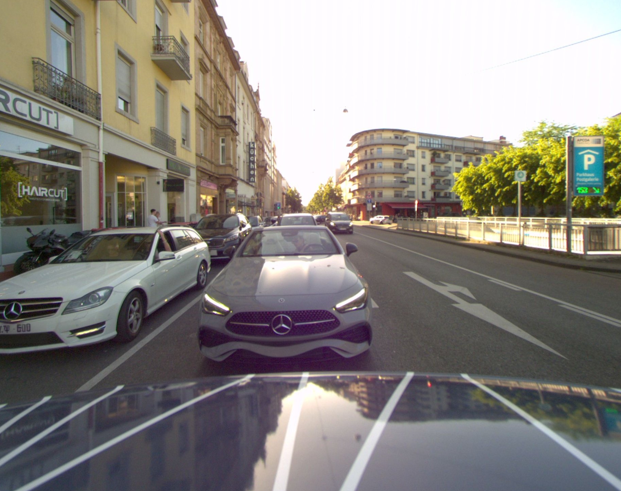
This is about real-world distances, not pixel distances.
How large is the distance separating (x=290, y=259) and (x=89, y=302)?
3353 mm

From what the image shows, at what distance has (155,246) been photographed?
5187mm

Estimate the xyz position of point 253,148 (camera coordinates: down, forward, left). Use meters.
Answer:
(-11.31, 35.11, 6.72)

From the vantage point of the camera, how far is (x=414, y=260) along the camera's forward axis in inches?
433

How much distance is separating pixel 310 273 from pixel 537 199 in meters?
31.2

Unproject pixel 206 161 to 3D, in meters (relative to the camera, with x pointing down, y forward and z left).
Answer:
(-5.72, 20.48, 7.07)

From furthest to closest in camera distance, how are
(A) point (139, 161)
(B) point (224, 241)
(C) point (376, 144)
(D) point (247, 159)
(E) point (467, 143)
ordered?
(E) point (467, 143), (C) point (376, 144), (D) point (247, 159), (A) point (139, 161), (B) point (224, 241)

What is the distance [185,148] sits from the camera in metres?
16.9

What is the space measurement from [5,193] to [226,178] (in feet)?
88.8

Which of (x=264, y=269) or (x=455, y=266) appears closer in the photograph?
(x=264, y=269)

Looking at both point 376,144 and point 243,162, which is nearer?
point 243,162

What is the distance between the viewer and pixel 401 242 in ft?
57.3

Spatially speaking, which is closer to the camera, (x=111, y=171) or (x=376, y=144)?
(x=111, y=171)

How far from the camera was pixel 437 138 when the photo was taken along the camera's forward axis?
213 feet

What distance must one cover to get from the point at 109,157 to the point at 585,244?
15783 mm

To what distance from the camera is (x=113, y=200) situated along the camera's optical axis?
42.9 feet

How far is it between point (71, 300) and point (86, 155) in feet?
25.8

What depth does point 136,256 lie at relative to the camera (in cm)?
645

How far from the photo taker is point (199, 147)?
1922 centimetres

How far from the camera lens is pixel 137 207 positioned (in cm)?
1525

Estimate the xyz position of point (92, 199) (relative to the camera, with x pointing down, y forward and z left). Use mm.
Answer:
(-1473, 9638, 6970)

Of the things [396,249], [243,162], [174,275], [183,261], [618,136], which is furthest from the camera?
[243,162]

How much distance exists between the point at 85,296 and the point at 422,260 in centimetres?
998
